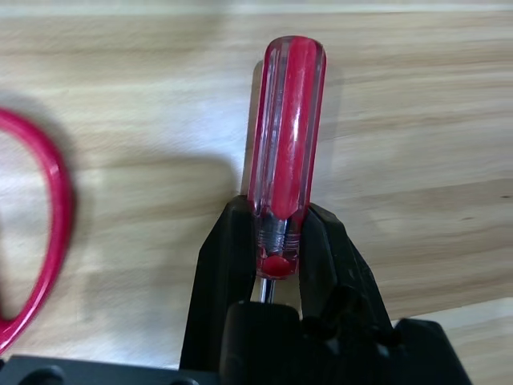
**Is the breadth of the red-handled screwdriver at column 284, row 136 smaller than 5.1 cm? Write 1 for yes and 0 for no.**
1

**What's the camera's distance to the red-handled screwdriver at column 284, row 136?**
~10 cm

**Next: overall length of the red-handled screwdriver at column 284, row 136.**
~8 cm

